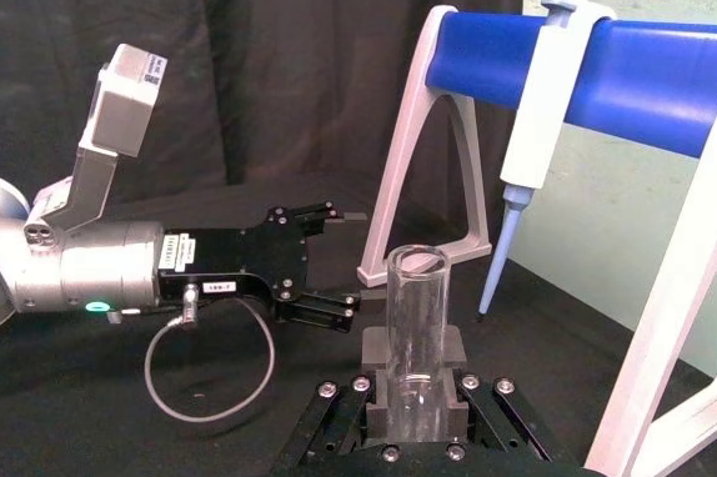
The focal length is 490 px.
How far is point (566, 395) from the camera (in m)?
0.389
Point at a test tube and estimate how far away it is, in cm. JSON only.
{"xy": [417, 267], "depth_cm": 13.8}
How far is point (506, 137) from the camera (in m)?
0.872
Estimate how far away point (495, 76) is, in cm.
39.0
